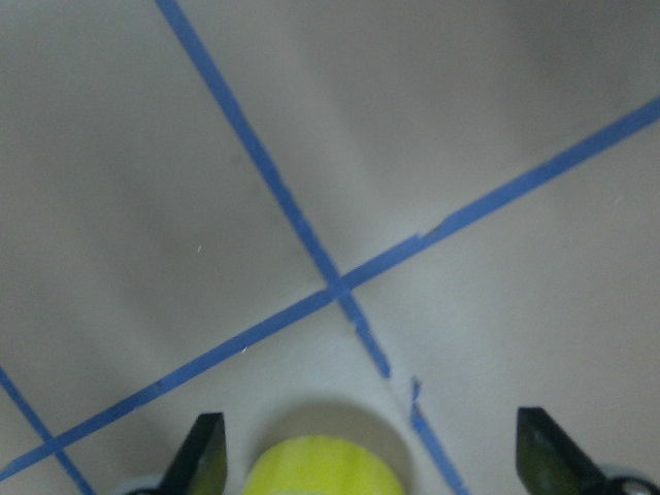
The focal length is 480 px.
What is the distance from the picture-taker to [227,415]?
1.025 ft

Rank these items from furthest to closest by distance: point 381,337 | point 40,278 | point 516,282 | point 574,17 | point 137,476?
point 137,476 → point 40,278 → point 381,337 → point 516,282 → point 574,17

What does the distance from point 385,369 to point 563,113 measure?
169mm

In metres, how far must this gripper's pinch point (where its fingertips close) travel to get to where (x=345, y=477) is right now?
0.14

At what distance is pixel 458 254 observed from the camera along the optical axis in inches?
10.29

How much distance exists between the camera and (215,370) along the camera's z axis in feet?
1.00

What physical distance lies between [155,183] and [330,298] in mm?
121

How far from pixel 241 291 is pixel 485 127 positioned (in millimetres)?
164

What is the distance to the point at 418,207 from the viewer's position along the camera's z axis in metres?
0.26

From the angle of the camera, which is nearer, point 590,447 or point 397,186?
point 397,186

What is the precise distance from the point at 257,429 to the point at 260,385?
3.3 cm

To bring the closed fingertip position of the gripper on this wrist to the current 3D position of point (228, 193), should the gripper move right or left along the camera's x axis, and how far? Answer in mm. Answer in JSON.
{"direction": "left", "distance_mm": 70}

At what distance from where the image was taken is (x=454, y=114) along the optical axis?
243 millimetres

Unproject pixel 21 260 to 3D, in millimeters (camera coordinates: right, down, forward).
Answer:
(-197, 8, 302)

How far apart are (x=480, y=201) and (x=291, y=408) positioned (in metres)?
0.17

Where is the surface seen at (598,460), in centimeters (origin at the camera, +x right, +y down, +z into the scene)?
(15.7, 12.6, 28.2)

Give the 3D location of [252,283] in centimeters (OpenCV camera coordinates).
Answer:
(-4.7, 2.1, 28.4)

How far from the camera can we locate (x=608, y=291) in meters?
0.26

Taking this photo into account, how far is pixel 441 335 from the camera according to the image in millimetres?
276

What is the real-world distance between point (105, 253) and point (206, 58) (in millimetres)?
132

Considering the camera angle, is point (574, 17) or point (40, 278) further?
point (40, 278)

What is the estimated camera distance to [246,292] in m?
0.29

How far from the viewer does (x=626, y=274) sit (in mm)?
252

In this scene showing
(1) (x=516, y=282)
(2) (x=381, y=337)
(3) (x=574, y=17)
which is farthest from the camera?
(2) (x=381, y=337)

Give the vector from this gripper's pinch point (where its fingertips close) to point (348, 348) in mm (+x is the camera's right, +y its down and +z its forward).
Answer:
(-2, 2, 126)

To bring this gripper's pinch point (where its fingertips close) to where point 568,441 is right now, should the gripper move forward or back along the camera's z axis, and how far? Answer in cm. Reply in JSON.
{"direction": "back", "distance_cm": 3.8}

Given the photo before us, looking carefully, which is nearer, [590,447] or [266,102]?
[266,102]
